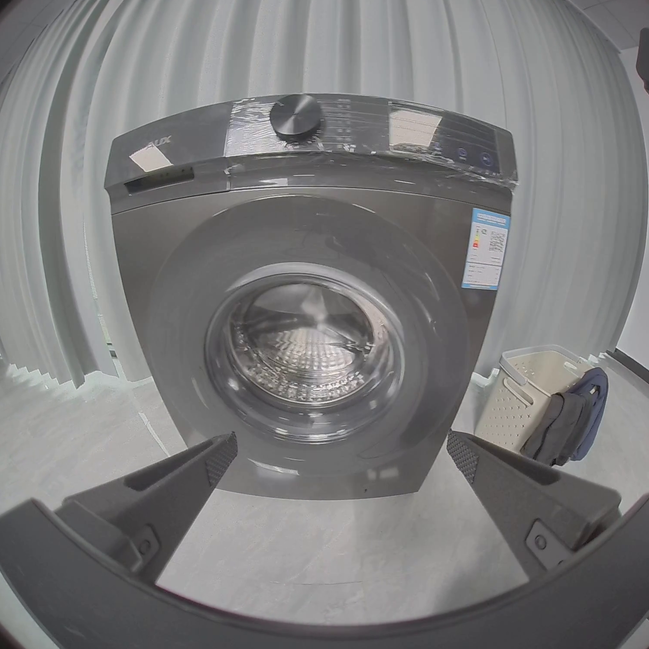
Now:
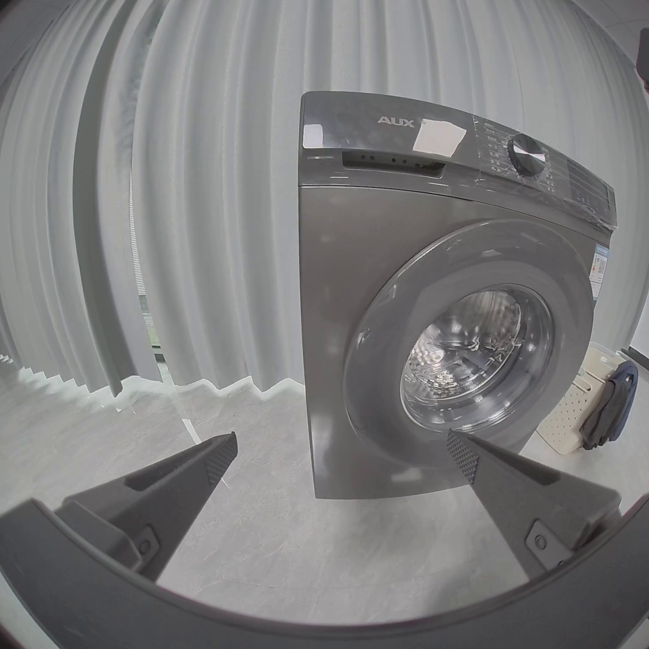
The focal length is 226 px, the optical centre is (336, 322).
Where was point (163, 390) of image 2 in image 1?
[119, 384]
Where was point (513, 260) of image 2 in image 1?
[279, 245]
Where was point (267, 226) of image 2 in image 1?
hidden
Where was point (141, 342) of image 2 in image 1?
[99, 341]
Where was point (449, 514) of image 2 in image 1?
[342, 525]
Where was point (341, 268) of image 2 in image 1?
[140, 276]
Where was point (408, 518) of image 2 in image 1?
[297, 521]
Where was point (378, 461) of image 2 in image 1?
[242, 456]
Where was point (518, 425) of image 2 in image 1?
[383, 442]
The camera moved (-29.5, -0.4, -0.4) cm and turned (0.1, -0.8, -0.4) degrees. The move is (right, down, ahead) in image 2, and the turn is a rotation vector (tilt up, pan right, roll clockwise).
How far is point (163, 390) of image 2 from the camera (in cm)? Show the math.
In image 1: (119, 384)
Lens distortion: too large to triangulate
Estimated depth ≈ 87.7 cm
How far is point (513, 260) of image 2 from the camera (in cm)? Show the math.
In image 1: (279, 245)
Lens distortion: too large to triangulate
Estimated depth ≈ 24.8 cm
